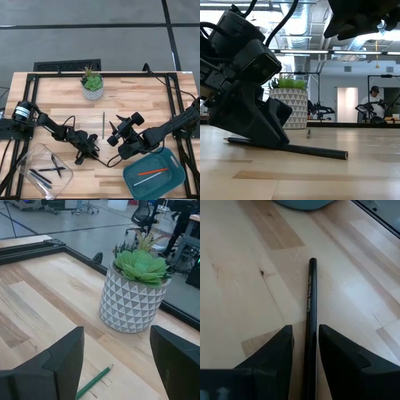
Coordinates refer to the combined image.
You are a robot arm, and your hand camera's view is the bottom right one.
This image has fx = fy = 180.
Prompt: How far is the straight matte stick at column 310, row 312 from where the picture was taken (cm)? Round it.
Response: about 10 centimeters

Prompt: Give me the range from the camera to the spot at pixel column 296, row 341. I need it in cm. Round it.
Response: about 9 centimeters

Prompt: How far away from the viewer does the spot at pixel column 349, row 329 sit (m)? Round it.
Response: about 0.10 meters

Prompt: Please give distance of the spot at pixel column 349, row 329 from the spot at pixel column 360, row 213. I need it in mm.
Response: about 140 millimeters

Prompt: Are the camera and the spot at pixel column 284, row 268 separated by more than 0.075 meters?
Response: yes

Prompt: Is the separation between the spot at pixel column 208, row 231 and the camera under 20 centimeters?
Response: yes

